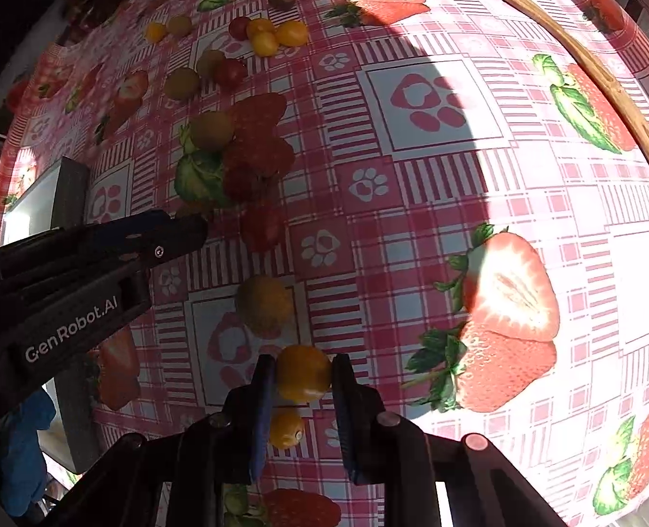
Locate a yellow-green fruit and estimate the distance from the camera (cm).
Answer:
[263,304], 12.6 cm

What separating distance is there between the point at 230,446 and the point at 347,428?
0.105 feet

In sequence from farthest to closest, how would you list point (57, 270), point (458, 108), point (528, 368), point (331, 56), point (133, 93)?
point (133, 93) → point (331, 56) → point (458, 108) → point (528, 368) → point (57, 270)

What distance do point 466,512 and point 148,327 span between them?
0.632ft

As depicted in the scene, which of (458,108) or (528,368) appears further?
(458,108)

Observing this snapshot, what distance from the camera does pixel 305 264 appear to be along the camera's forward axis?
14.5cm

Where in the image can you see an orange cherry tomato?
(304,372)

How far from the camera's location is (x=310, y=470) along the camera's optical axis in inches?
5.06

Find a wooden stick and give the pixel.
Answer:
(588,67)

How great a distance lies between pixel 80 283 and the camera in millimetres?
59

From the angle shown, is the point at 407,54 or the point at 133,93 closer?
the point at 407,54

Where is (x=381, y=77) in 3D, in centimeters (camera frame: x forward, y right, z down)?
(15.0, 3.5, -11.2)

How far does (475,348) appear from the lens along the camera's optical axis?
12.0cm

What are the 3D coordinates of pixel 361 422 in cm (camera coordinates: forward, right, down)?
(7.1, 1.1, 4.3)

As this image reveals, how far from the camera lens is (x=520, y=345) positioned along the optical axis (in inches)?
4.50

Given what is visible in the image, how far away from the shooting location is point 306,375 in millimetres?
106

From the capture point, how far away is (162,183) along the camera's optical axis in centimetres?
17.8

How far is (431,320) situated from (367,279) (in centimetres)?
3.6

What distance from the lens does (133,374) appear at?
0.164 m

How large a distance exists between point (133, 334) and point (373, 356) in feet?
0.517
